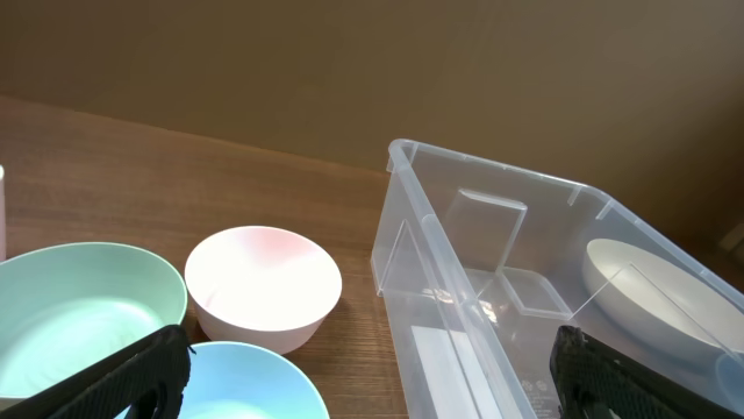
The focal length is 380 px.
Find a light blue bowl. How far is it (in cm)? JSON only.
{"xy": [247, 384], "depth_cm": 23.9}
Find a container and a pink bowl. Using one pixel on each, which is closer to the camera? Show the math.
Container: at (515, 255), depth ~ 48.1 cm
Pink bowl: at (262, 275), depth ~ 34.4 cm
Compare the depths: 34.4 < 48.1
Closer to the camera: pink bowl
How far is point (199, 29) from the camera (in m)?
0.50
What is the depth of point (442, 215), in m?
0.43
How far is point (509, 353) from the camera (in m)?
0.37
